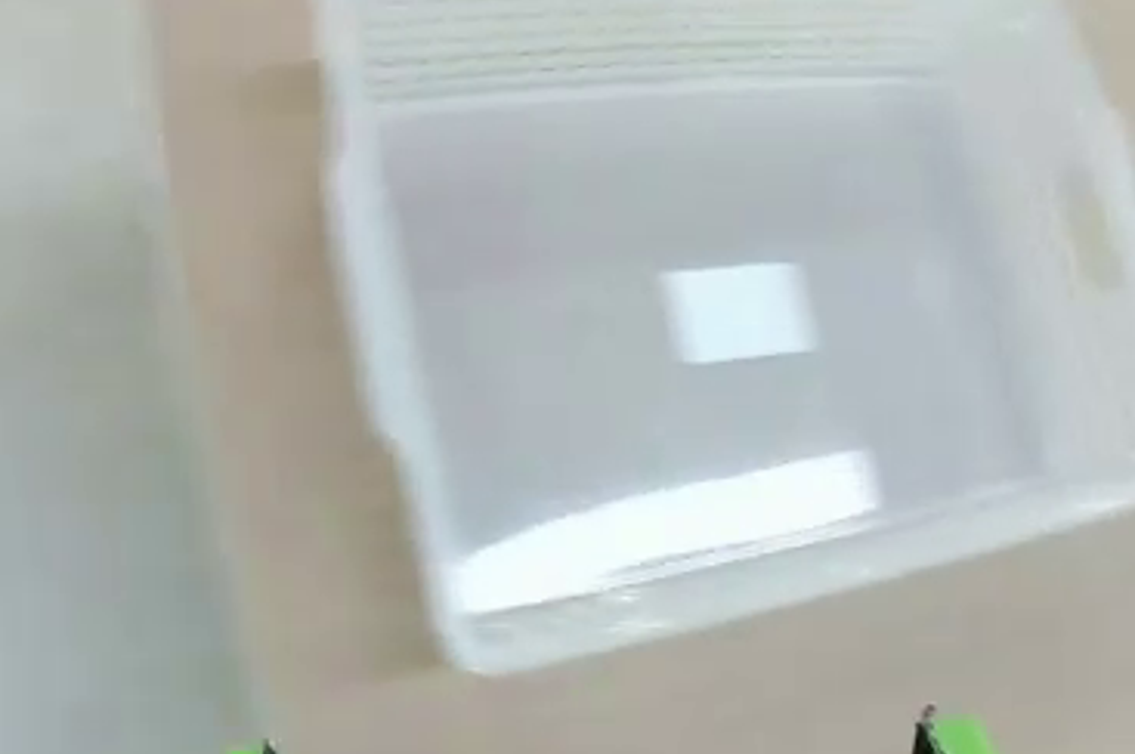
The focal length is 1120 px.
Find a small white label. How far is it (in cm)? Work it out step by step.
Position in the image: (734, 313)
Edges: (733, 267), (744, 356)
Apparent span = sqrt((744 - 733)^2 + (356 - 267)^2) = 90 px
Real span: about 3.4 cm
Distance = focal length * real span / apparent span = 1120 * 3.4 / 90 = 42.3 cm
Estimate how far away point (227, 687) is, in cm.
112.2
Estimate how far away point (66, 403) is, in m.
1.14
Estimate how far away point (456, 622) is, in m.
0.29
